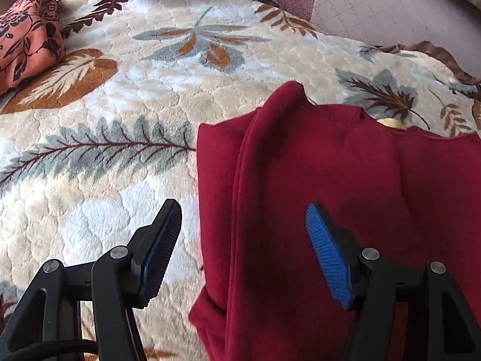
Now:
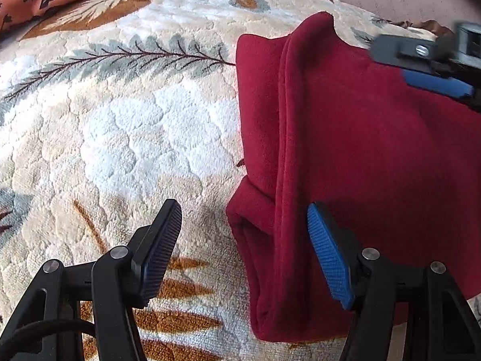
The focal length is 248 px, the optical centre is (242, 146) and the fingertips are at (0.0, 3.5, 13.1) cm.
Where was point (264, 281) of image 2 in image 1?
out of view
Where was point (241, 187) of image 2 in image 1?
[200, 298]
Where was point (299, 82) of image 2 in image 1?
[258, 177]
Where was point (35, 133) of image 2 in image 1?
[22, 233]
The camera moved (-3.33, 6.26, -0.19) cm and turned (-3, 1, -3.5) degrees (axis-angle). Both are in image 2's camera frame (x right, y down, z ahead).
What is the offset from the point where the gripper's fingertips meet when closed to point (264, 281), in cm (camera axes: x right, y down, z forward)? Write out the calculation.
In image 1: out of view, so can't triangulate
Depth ~ 11.5 cm
Right of the camera ~ 1.2 cm
Down from the camera ~ 7.0 cm
From the fingertips = (right, down, depth) - fingertips = (1.2, 7.0, 11.5) - (0.0, 3.5, 13.1) = (1.2, 3.5, -1.6) cm
Would closing now pinch that exact spot? no
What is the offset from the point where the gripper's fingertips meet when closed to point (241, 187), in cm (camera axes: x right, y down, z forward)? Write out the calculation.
In image 1: (200, 298)
Lens distortion: too large to triangulate
Depth ~ 13.8 cm
Right of the camera = (x - centre x) * depth / focal length = (241 - 242) * 13.8 / 248 = -0.1 cm
Down from the camera = (y - centre y) * depth / focal length = (187 - 146) * 13.8 / 248 = 2.3 cm
From the fingertips = (right, down, depth) - fingertips = (-0.1, 2.3, 13.8) - (0.0, 3.5, 13.1) = (-0.1, -1.2, 0.7) cm
Would closing now pinch that exact spot? maybe
